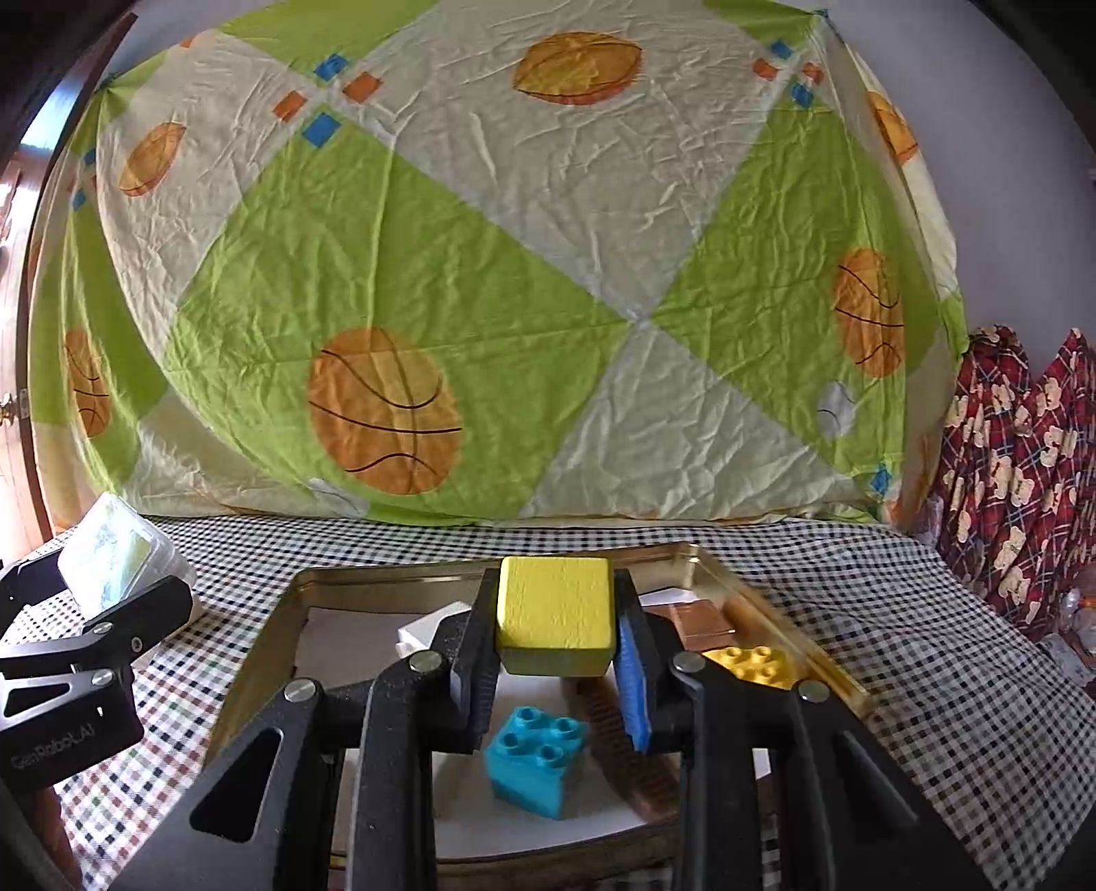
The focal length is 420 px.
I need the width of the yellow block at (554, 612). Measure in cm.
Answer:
about 3.0cm
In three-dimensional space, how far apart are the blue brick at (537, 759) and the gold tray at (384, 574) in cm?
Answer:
about 17.0cm
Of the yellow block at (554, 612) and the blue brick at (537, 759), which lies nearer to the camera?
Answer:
the yellow block
